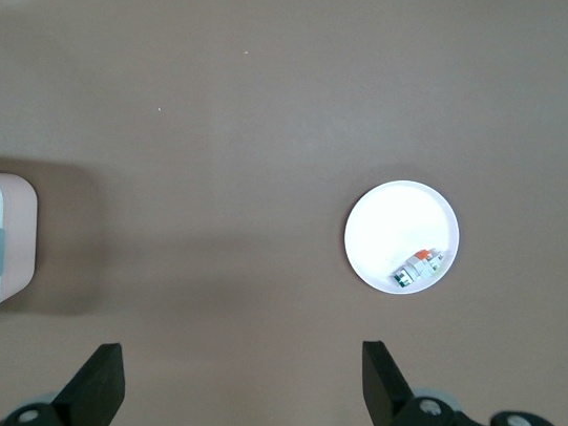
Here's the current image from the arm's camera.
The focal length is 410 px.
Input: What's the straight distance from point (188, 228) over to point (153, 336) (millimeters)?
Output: 194 mm
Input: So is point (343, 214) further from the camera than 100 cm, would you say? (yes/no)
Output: no
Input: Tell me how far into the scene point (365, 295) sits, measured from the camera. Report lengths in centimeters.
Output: 68.4 cm
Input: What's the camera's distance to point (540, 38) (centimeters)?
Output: 65.3 cm
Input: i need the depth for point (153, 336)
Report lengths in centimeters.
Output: 68.1 cm
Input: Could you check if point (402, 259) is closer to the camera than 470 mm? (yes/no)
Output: no
